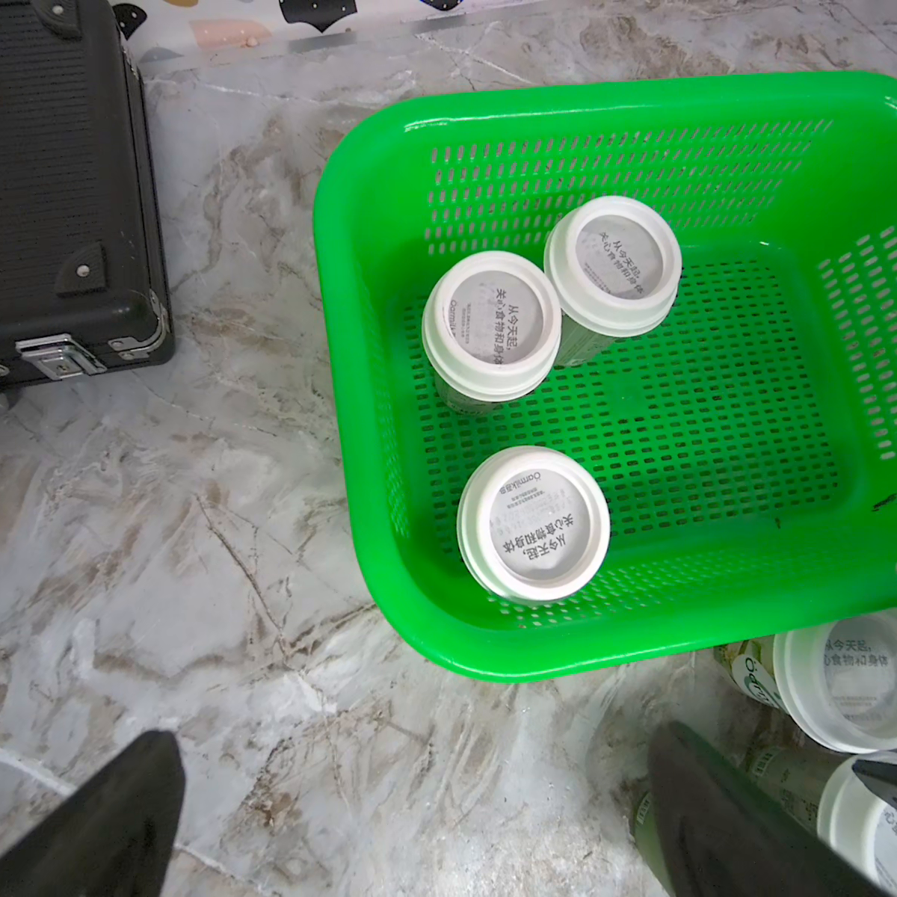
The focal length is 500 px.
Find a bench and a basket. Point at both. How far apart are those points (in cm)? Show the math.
Bench: at (208, 582), depth: about 29.1 cm
Basket: at (558, 646), depth: about 20.2 cm
Offset across the image: about 17.6 cm
Depth offset = 29.1 - 20.2 = 8.9 cm
Distance = sqrt(offset across the image^2 + depth offset^2) = sqrt(17.6^2 + 8.9^2) = 19.7 cm
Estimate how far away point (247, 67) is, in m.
0.363
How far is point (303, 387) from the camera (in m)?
0.319
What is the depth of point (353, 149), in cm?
24.5
